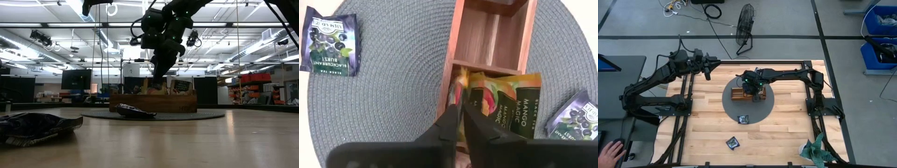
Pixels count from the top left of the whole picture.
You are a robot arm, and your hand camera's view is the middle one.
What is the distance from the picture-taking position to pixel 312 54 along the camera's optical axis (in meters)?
0.178

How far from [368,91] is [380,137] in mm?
59

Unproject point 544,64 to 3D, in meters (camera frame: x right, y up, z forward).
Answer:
(0.128, 0.027, 0.197)

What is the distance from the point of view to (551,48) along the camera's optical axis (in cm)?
19.7

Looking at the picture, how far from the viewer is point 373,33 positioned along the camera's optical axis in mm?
193

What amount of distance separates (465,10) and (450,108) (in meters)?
0.140

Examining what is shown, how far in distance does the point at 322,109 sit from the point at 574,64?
1.084 ft

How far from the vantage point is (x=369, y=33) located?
0.193 metres

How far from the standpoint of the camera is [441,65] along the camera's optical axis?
19.4 cm

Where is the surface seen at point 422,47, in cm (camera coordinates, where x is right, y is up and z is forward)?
(-3.1, 4.8, 19.4)

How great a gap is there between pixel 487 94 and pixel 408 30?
128mm

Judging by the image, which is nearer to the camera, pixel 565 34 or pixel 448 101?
pixel 448 101

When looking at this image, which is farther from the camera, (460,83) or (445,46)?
(445,46)

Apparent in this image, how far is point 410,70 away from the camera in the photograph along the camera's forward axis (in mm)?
193

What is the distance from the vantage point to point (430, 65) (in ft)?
0.636

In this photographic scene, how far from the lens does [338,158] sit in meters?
0.035
